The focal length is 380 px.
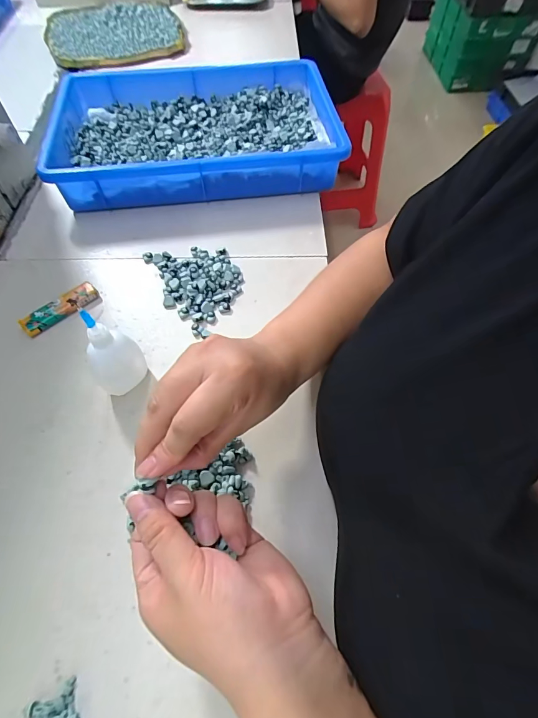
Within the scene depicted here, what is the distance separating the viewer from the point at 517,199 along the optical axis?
17.9 cm

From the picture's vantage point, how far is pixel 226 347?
0.214 metres

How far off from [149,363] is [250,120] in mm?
426

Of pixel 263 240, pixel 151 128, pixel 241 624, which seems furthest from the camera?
pixel 151 128

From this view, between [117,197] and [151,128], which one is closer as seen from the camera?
[117,197]

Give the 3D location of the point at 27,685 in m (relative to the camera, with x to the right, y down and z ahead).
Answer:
(-0.155, 0.210, 0.241)

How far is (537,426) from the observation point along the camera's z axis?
0.454ft

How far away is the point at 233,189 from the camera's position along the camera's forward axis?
482 mm

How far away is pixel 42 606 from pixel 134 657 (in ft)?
0.251

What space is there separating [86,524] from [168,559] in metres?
0.136

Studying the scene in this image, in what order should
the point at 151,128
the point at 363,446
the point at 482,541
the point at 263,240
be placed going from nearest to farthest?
1. the point at 482,541
2. the point at 363,446
3. the point at 263,240
4. the point at 151,128

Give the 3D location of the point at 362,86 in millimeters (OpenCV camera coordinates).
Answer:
(308, -900, 1242)

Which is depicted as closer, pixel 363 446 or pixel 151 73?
pixel 363 446

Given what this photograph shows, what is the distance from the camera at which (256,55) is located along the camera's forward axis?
1080mm

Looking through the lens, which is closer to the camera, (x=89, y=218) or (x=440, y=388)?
(x=440, y=388)

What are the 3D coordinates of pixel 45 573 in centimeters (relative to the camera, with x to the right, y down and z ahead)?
(-16.3, 15.7, 27.4)

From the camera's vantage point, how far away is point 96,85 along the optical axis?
55.9 cm

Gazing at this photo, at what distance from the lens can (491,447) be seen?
0.154 metres

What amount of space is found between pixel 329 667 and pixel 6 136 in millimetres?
593

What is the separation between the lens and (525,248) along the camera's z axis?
0.173 meters

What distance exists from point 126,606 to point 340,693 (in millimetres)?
158

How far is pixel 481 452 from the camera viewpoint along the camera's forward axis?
6.21 inches

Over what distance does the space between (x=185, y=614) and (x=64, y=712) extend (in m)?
0.137
